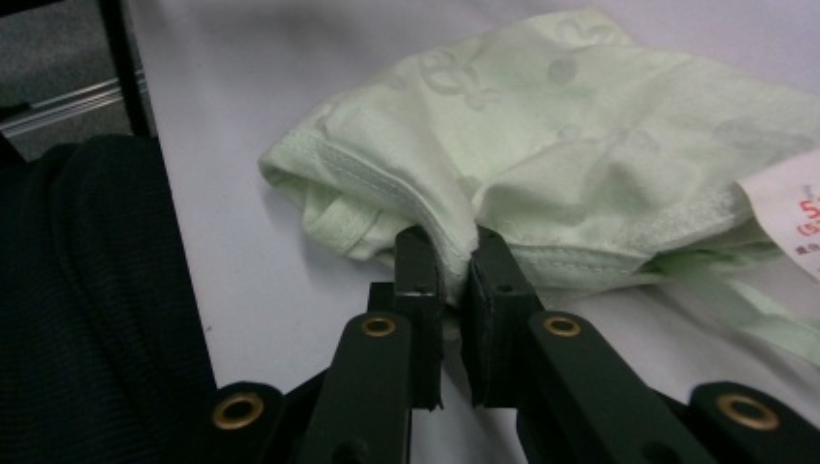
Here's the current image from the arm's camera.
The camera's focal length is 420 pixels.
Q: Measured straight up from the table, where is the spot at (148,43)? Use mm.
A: 0
